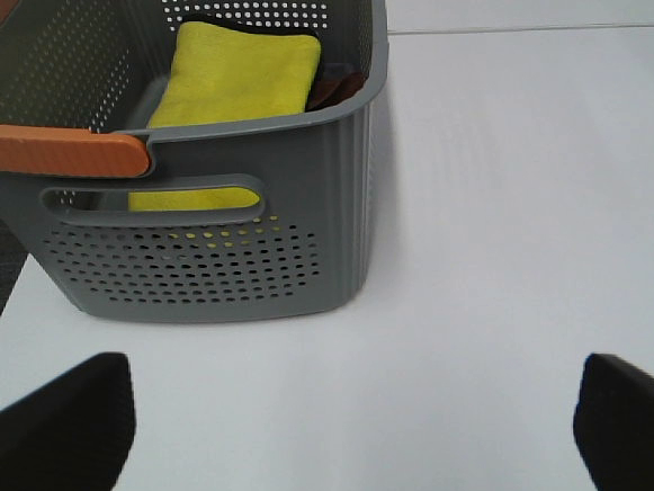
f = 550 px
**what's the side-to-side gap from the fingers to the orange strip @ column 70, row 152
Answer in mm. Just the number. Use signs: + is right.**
-131

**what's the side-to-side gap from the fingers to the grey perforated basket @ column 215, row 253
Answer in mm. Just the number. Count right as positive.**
-83

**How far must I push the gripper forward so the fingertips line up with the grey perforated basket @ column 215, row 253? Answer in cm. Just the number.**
21.3

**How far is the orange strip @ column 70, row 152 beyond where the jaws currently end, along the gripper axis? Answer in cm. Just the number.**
15.9

